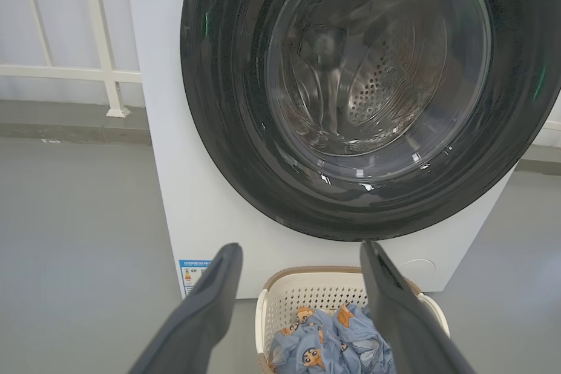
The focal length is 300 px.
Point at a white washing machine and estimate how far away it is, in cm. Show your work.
Position in the image: (348, 101)
Edges: (153, 143), (530, 143)
Size in pixels = 530 - 153 = 377 px
True size ~ 52.7 cm
Distance from the camera = focal length * true size / size in pixels = 300 * 52.7 / 377 = 41.9 cm
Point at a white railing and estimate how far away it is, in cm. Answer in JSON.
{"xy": [104, 74], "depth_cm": 110.1}
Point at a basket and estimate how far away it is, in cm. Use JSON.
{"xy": [313, 286], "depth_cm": 56.5}
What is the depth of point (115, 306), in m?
0.573
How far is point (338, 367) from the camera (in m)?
0.451
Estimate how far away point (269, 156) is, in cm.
41.4
